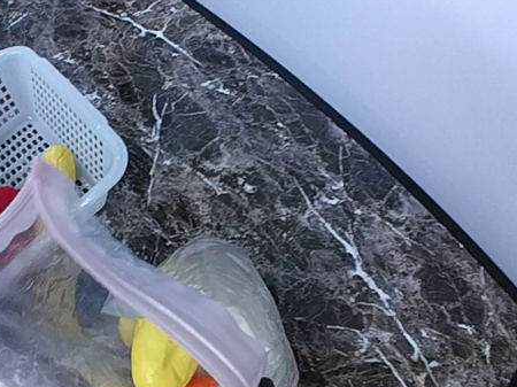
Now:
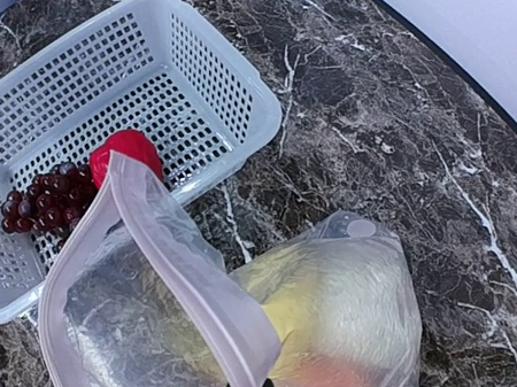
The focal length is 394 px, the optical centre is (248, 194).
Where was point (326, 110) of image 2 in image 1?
[191, 156]
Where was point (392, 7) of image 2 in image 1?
[259, 47]
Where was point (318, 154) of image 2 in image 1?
[184, 199]
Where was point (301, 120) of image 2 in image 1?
[167, 167]
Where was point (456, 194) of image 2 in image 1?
[319, 225]
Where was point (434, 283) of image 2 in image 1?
[302, 309]
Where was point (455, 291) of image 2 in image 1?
[323, 315]
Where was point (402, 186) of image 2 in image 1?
[265, 223]
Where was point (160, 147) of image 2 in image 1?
hidden
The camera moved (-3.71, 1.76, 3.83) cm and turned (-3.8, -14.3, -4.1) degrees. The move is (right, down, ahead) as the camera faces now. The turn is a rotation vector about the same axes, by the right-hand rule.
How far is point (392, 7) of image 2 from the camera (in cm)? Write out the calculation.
Same point in image 1: (259, 47)
Lens distortion: too large to triangulate
Estimated depth ≈ 53.8 cm
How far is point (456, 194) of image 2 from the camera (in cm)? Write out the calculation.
Same point in image 1: (319, 225)
Lens distortion: too large to triangulate
Estimated depth ≈ 41.0 cm
